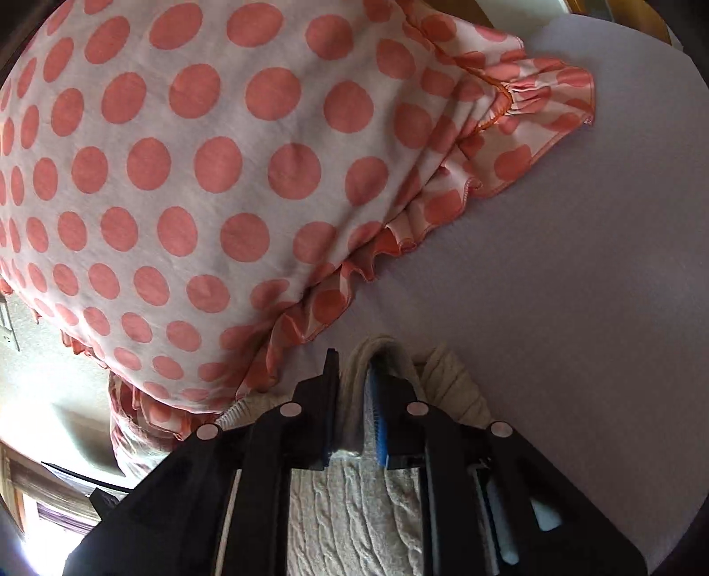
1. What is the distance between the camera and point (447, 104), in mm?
Approx. 136 mm
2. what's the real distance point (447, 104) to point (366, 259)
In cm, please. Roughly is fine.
Approx. 12 cm
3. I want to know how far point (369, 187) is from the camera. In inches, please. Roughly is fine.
Approx. 6 in
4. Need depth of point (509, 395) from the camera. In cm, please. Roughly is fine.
Approx. 10 cm
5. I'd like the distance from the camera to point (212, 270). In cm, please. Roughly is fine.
Approx. 14 cm
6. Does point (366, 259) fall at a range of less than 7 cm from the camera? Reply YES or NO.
NO
